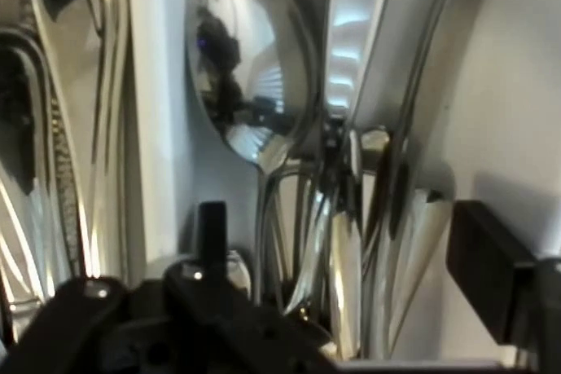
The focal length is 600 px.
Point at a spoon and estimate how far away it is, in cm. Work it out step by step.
Pixel: (249, 6)
Edge pixels: (199, 99), (313, 99)
Size in the image = 313 - 199 = 114 px
Actual size ≈ 2.9 cm
Distance = focal length * actual size / size in the image = 600 * 2.9 / 114 = 15.3 cm
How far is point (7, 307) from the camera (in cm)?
17.1
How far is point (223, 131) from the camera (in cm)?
15.4
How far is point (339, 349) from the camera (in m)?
0.187
